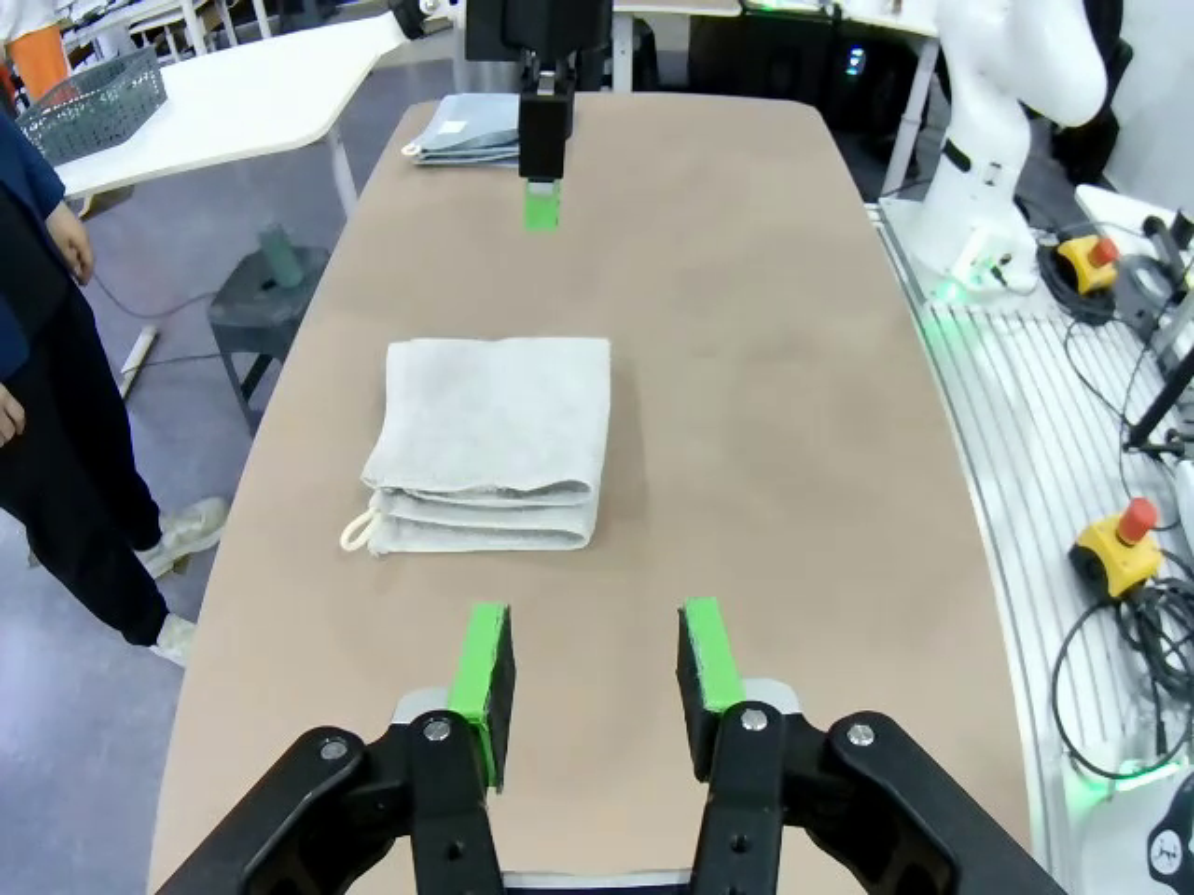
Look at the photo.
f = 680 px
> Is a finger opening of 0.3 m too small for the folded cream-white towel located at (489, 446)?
No.
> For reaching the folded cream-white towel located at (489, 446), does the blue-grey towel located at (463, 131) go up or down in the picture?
down
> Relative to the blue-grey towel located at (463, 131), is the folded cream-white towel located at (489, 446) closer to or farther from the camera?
closer
